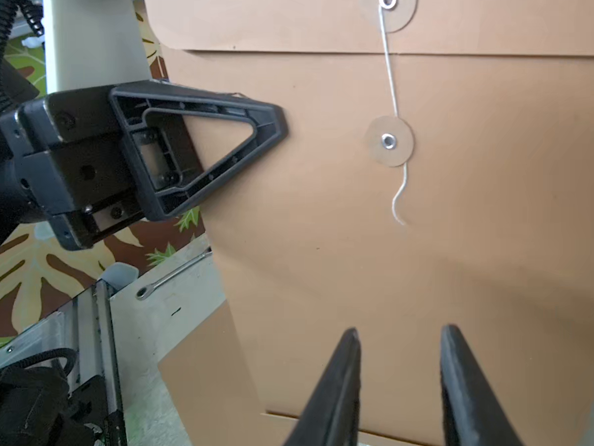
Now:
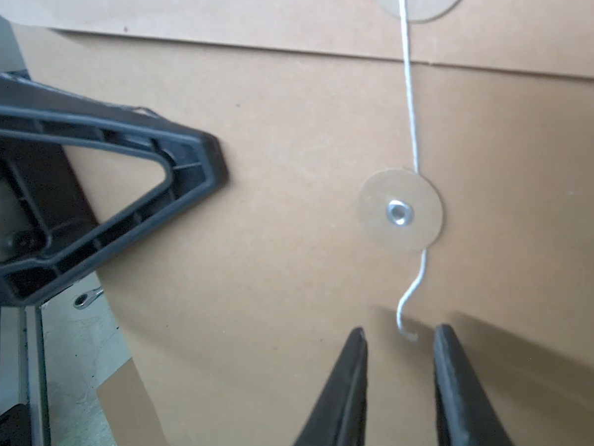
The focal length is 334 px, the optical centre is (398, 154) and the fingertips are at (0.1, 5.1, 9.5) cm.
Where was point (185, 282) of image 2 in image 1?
[259, 205]
